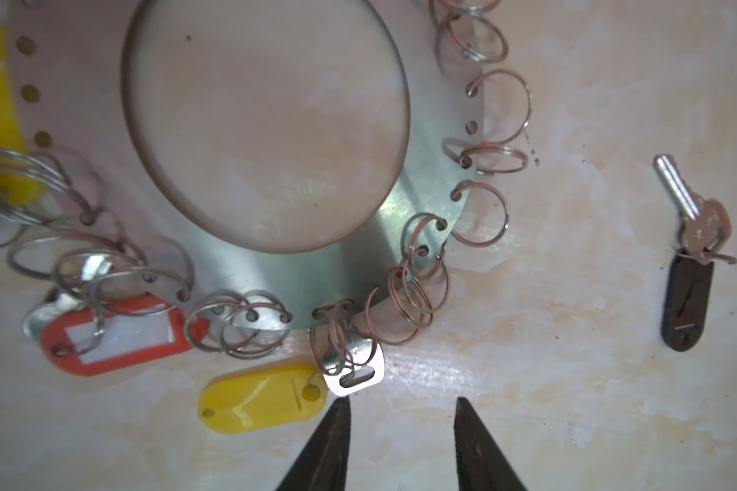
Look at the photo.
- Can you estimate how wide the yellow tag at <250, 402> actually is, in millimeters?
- 23 millimeters
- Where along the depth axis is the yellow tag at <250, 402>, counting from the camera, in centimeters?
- 11.3 centimeters
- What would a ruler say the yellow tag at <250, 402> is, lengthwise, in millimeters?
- 49 millimeters
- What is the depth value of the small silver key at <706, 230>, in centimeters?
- 12.8 centimeters
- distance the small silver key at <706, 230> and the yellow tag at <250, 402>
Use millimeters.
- 207 millimeters
